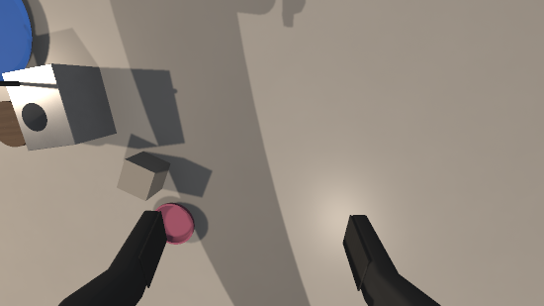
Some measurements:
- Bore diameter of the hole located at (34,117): 2.8 centimeters
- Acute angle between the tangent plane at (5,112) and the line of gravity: 90°
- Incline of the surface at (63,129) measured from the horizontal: 0°
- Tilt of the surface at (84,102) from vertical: 0°
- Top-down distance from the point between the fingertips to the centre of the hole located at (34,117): 24.5 centimeters
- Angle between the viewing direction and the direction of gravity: 16°
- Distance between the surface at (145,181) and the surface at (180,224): 7.9 centimeters
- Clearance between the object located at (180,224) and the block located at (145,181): 1.7 centimeters
